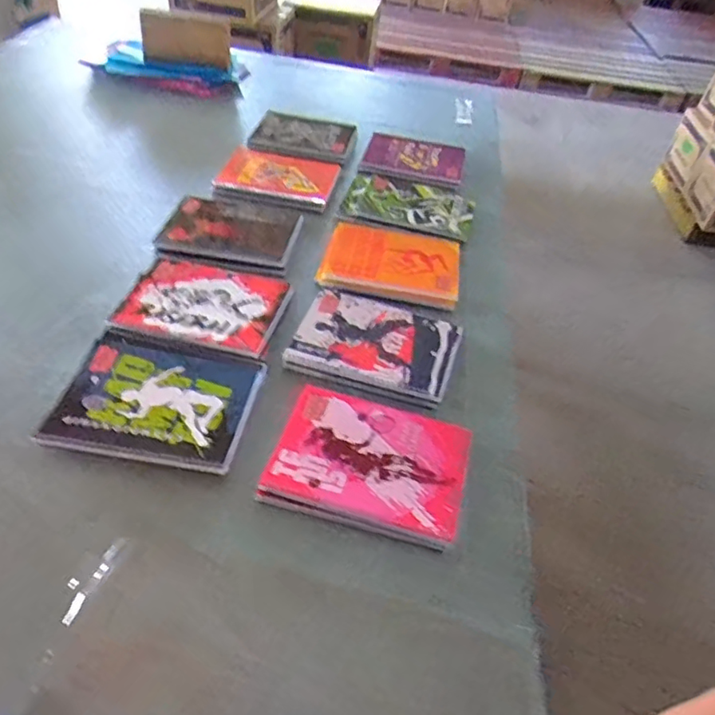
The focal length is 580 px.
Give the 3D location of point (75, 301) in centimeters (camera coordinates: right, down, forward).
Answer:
(-38.0, -7.6, 78.2)

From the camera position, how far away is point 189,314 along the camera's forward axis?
0.756 metres

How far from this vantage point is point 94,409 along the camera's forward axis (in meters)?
0.622

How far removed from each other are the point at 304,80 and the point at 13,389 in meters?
1.158

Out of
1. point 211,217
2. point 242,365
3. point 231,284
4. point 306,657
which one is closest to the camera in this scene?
point 306,657

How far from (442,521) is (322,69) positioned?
127.1 centimetres

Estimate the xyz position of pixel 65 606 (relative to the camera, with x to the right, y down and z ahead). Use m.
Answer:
(-0.244, 0.208, 0.485)

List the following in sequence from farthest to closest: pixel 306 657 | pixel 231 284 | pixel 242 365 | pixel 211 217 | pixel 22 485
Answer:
pixel 211 217 > pixel 231 284 > pixel 242 365 > pixel 22 485 > pixel 306 657

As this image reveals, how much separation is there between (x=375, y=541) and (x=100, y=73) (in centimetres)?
136.4

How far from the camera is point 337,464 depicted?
0.604 m

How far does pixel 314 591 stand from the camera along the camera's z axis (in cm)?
53.3

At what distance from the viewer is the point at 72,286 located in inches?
31.75

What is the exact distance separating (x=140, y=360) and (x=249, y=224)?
329 millimetres

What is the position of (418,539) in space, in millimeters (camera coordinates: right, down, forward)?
(59, 177, 563)

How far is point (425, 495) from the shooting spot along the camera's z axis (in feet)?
1.935

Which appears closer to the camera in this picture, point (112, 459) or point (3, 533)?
point (3, 533)

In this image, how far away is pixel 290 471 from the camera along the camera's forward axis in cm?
59.2

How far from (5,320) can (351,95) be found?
1032mm

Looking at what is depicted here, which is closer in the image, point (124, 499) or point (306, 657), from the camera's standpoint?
point (306, 657)

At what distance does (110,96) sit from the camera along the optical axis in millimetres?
1415

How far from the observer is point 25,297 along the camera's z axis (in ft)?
2.587

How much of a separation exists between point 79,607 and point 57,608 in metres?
0.018

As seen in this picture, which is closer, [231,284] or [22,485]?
[22,485]
